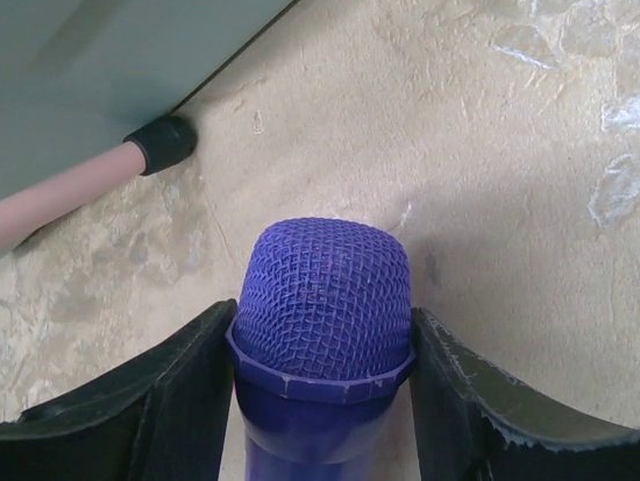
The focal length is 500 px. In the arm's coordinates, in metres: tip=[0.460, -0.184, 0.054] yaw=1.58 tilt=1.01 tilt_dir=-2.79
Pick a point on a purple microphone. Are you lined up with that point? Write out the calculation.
Purple microphone: at (321, 294)
Where the gripper would land if lowered straight down: (324, 314)
Error right in the image ≈ 0.014 m
Error up in the image ≈ 0.007 m
Image right, in the arm's axes = (cos(yaw), sin(yaw)) = (cos(1.58), sin(1.58)) = (-0.009, 1.000)
Image up, in the arm's axes = (-sin(yaw), cos(yaw)) = (-1.000, -0.009)
Move = error right × image right + error up × image up = 0.014 × (-0.009, 1.000) + 0.007 × (-1.000, -0.009) = (-0.007, 0.014) m
Target = tip + move = (0.460, -0.184) + (-0.007, 0.014) = (0.453, -0.170) m
Length of the move = √((-0.007)² + 0.014²) = 0.016 m
Lined up (within 0.02 m)? 0.016 < 0.02, so yes
